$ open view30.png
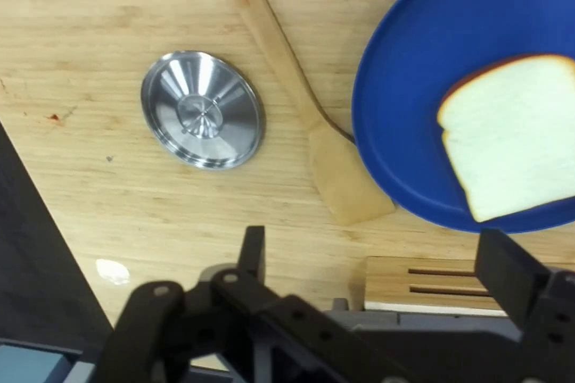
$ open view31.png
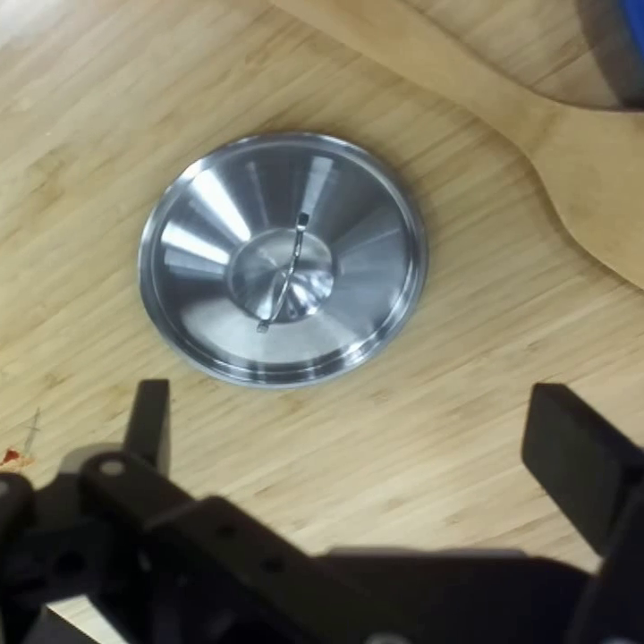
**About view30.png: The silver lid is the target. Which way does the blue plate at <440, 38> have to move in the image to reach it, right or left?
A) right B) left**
B)

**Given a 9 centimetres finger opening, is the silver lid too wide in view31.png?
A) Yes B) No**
A)

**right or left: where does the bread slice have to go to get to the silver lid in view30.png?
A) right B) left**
B)

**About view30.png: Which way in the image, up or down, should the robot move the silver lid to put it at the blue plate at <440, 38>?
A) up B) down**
A)

